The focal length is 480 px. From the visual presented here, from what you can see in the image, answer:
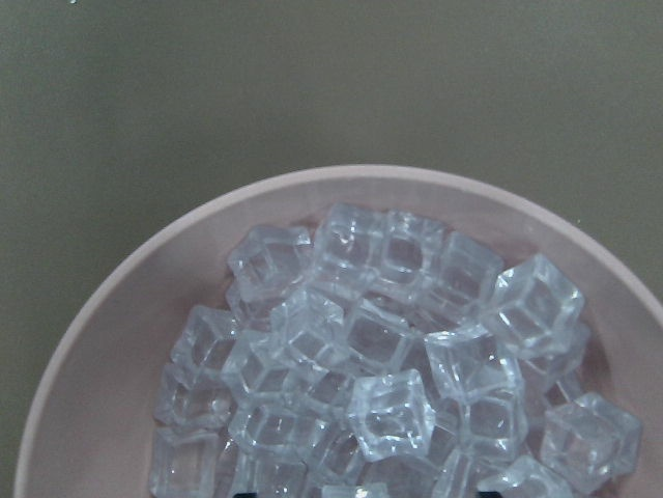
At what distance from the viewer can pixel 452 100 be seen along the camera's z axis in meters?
0.227

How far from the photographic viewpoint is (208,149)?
0.232 m

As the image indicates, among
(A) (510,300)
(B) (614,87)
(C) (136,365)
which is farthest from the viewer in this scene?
(B) (614,87)

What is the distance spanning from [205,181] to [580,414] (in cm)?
18.6

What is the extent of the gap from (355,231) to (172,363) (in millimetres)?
94

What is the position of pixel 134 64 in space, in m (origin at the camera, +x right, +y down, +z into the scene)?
(-0.096, -0.091, 0.234)

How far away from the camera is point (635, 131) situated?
22.3 cm

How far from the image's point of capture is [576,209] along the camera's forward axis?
22.4cm

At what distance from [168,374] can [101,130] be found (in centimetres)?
12.4

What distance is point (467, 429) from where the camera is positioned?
176mm

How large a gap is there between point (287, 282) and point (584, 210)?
0.470ft

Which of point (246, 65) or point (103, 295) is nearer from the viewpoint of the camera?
point (103, 295)

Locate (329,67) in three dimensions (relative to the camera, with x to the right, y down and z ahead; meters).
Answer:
(-0.001, -0.088, 0.231)

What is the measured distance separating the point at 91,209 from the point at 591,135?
240mm

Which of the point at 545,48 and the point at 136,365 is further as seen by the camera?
the point at 545,48

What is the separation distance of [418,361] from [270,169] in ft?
0.369

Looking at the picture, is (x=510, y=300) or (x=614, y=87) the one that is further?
(x=614, y=87)

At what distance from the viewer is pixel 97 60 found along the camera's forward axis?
23.4 centimetres

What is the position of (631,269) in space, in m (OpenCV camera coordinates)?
(0.137, 0.008, 0.221)

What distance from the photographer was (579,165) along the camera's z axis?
0.224 m

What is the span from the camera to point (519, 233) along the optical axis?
0.599 ft

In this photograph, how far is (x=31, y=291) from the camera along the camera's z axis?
0.234 metres

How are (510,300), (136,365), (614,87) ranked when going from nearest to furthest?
(510,300) → (136,365) → (614,87)
